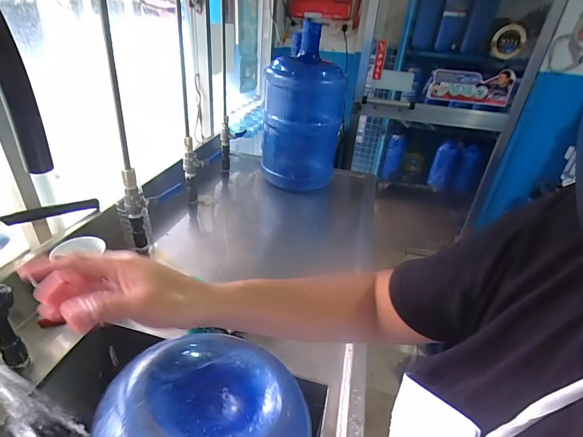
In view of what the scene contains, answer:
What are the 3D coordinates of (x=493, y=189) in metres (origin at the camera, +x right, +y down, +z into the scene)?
(1.195, -0.170, 1.947)

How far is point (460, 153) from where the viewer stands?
1.938 m

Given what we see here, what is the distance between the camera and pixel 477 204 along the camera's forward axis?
208.1cm

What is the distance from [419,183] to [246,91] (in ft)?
4.595

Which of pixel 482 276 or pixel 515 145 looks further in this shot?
pixel 515 145

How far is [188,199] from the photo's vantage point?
0.977 meters

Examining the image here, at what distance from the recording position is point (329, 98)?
39.78 inches

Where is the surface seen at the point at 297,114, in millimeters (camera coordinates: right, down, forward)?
(19, -323, 1016)

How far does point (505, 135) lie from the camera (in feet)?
6.110

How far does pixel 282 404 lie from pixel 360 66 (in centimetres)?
199.1

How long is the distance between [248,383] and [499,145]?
200.1 centimetres

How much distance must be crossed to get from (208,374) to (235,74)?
1.215 metres

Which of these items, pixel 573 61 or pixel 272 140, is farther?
pixel 573 61

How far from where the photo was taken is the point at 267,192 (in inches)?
42.77

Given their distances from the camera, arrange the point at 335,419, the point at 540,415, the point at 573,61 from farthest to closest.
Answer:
the point at 573,61 > the point at 335,419 > the point at 540,415

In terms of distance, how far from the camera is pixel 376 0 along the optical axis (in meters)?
1.815

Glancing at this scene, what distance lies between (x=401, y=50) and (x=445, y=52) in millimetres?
315

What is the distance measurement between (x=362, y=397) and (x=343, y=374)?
0.045 m

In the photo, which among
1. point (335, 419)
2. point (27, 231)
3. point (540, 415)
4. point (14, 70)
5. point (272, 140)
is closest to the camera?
point (540, 415)

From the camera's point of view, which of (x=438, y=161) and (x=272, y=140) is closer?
(x=272, y=140)

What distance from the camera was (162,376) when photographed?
0.414 metres

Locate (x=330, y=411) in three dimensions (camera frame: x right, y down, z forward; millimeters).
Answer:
(60, 295, 503)

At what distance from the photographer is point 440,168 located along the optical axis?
82.12 inches
